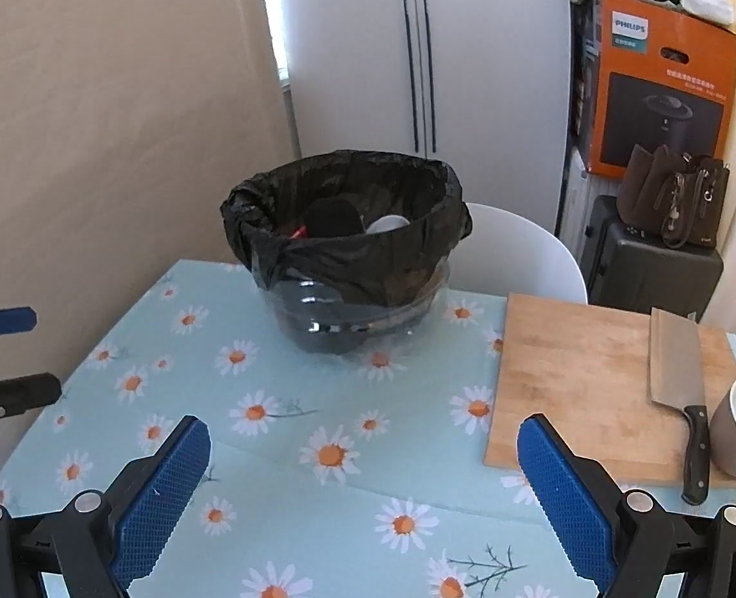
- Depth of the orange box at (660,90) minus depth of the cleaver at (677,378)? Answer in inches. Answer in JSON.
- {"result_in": 13.5}
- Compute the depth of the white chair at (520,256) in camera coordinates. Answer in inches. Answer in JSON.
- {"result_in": 22.3}
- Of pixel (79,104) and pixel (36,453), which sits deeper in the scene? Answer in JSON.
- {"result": "pixel (79,104)"}
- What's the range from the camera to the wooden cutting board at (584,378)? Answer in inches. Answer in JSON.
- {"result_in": 15.1}
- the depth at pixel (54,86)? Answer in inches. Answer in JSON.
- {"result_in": 15.8}
